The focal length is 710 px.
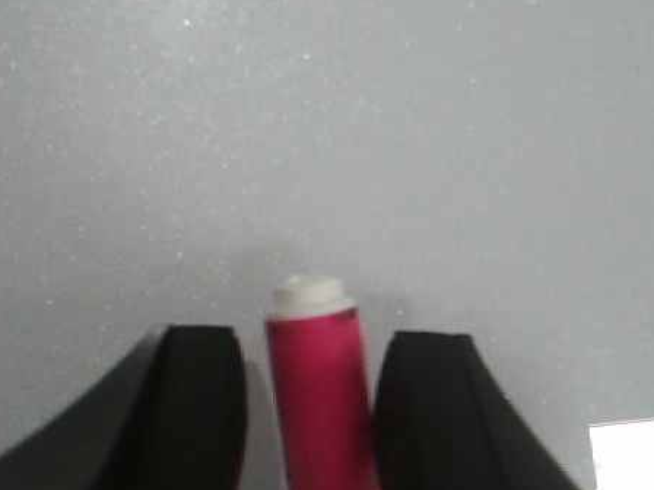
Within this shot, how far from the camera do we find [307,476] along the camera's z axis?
0.103m

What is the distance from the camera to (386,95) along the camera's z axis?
116 millimetres

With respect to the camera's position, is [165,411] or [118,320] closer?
[165,411]

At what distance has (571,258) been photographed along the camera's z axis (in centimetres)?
11.8

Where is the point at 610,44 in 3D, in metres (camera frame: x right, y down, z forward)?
(0.046, -0.032, 0.117)

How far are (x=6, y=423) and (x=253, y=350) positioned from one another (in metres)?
0.041

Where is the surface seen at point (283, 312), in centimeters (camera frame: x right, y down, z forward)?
(-0.6, 1.0, 10.1)

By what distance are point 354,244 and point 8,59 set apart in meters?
0.062

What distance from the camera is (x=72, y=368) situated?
0.115 meters

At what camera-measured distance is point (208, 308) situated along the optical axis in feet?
0.378

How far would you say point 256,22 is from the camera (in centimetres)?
11.4

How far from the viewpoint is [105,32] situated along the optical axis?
0.371ft

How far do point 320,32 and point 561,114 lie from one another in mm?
41

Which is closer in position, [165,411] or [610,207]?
[165,411]

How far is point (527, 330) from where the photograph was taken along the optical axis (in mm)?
118

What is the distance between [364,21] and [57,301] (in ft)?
0.218

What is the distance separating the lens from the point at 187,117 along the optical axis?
114 millimetres

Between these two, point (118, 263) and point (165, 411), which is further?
point (118, 263)

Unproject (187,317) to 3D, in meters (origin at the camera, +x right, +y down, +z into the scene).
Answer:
(-0.022, 0.012, 0.115)

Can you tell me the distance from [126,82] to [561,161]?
71 mm

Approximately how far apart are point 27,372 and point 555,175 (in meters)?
0.091
